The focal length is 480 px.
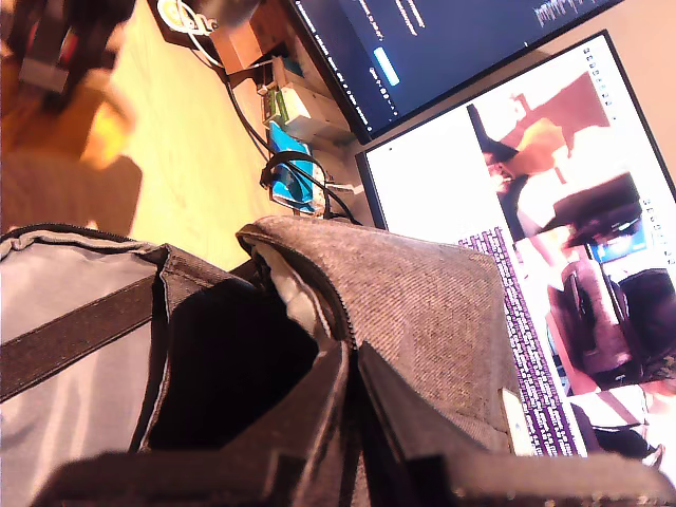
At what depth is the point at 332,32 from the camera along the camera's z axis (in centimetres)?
58.9

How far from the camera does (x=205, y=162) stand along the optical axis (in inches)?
22.56

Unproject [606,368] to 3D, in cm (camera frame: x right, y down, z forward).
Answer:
(27.3, 11.7, 50.1)

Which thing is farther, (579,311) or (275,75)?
(275,75)

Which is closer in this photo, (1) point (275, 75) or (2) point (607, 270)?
(2) point (607, 270)

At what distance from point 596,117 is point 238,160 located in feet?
1.380

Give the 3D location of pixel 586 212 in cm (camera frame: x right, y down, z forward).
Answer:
(25.8, -4.6, 51.3)

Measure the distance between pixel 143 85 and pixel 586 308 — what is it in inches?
21.34

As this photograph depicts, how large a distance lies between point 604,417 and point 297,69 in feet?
1.954

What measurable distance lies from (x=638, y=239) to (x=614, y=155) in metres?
0.090

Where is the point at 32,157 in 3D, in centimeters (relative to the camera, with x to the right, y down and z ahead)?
(-26.8, -8.4, 41.1)

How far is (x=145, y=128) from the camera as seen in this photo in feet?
1.698

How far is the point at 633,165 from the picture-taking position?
1.620 ft

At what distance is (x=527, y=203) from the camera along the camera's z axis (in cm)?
54.1

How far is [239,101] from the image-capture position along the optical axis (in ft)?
2.160

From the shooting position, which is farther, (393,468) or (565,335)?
(565,335)

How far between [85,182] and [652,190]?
55.2cm

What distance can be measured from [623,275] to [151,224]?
48.5cm

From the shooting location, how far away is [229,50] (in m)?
0.611

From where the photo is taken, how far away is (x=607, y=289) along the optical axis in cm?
50.2

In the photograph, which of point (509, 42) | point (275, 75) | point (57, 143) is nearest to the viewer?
point (57, 143)

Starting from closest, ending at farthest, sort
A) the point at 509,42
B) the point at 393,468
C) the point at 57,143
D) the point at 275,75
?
the point at 393,468 < the point at 57,143 < the point at 509,42 < the point at 275,75

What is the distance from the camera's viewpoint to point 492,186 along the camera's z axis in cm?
56.1
